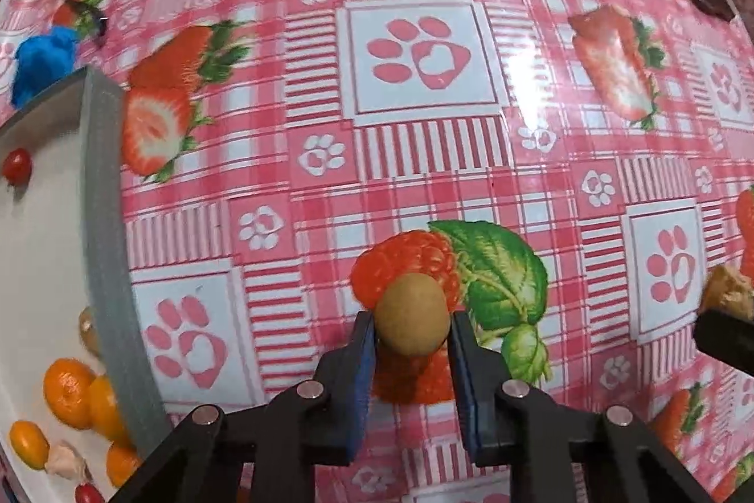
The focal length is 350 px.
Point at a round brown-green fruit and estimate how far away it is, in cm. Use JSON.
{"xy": [411, 310], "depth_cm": 11.2}
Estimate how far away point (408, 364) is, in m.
0.142
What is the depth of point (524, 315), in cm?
14.8
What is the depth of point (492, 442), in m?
0.067
